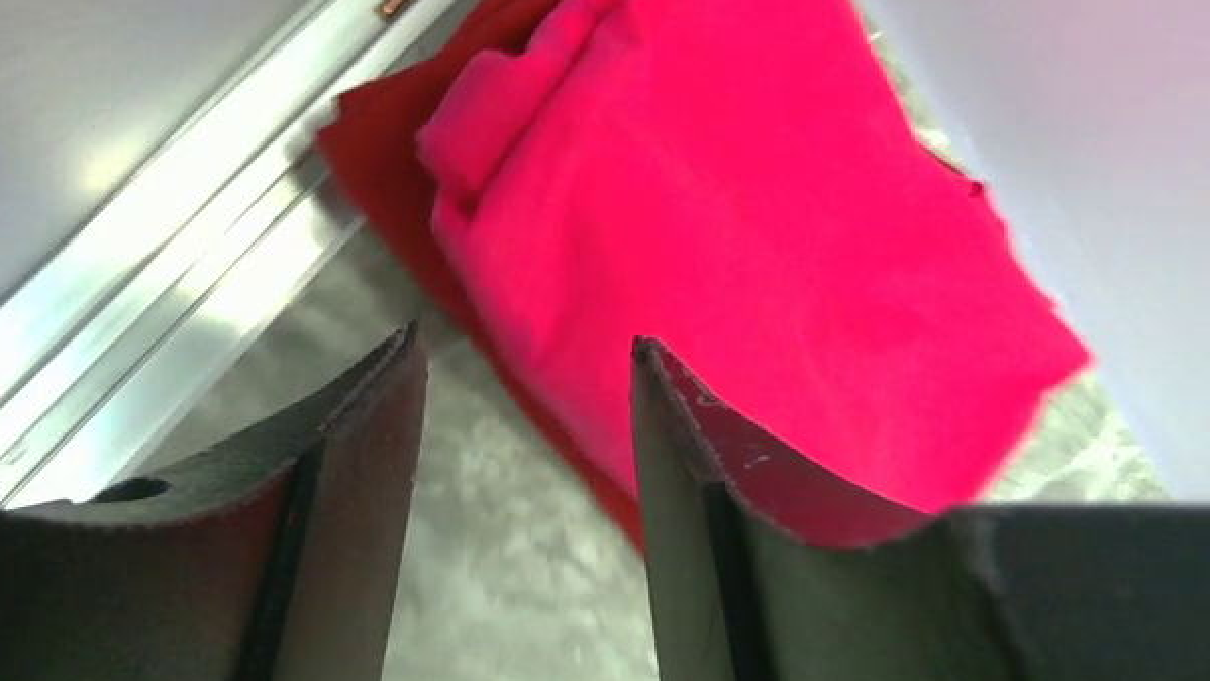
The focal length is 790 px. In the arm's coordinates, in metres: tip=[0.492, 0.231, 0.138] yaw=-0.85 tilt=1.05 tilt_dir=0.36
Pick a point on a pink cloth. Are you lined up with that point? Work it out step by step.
Pink cloth: pixel (695, 172)
Where the gripper would land, going straight down: (353, 336)
Offset right in the image ≈ 0.092 m
Offset up in the image ≈ 0.053 m
Image right, in the arm's axes = (cos(yaw), sin(yaw)) = (cos(-0.85), sin(-0.85)) = (0.660, -0.751)
Image up, in the arm's axes = (-sin(yaw), cos(yaw)) = (0.751, 0.660)
Move = offset right × image right + offset up × image up = 0.092 × (0.660, -0.751) + 0.053 × (0.751, 0.660) = (0.101, -0.034) m
Target = tip + move = (0.492, 0.231) + (0.101, -0.034) = (0.593, 0.197) m
Length of the move = √(0.101² + (-0.034)²) = 0.107 m
Lined up (within 0.02 m)? 0.107 ≥ 0.02, so no
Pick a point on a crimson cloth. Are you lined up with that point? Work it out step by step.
Crimson cloth: pixel (368, 144)
Where the gripper would land, going straight down: (353, 336)
Offset right in the image ≈ -0.005 m
Offset up in the image ≈ 0.055 m
Image right, in the arm's axes = (cos(yaw), sin(yaw)) = (cos(-0.85), sin(-0.85)) = (0.660, -0.751)
Image up, in the arm's axes = (-sin(yaw), cos(yaw)) = (0.751, 0.660)
Move = offset right × image right + offset up × image up = -0.005 × (0.660, -0.751) + 0.055 × (0.751, 0.660) = (0.038, 0.040) m
Target = tip + move = (0.492, 0.231) + (0.038, 0.040) = (0.530, 0.271) m
Length of the move = √(0.038² + 0.040²) = 0.055 m
Lined up (within 0.02 m)? 0.055 ≥ 0.02, so no
